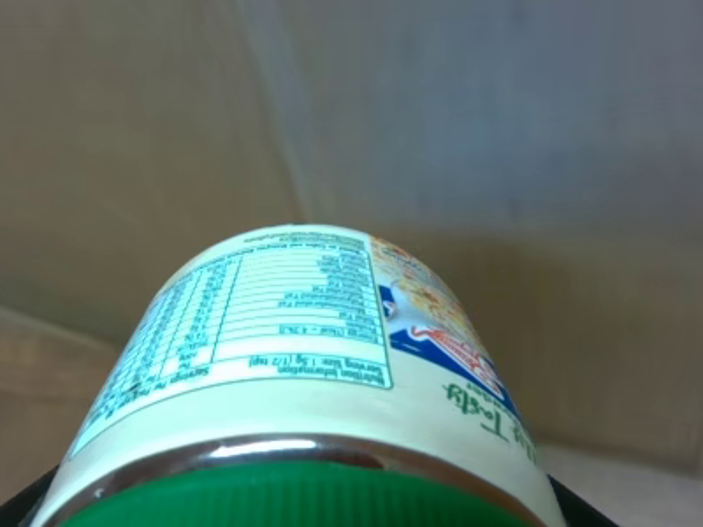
The distance from the camera to point (373, 252) is 9.8 centimetres.
In this image, the depth of point (633, 88) is roughly 14.1 centimetres.
The distance between the lens and point (651, 434) is 23.8 centimetres.
For point (259, 215) versus point (403, 197), the deeper object is point (259, 215).
In terms of distance to the camera, between point (424, 371) and point (459, 290) the larger belongs to point (459, 290).
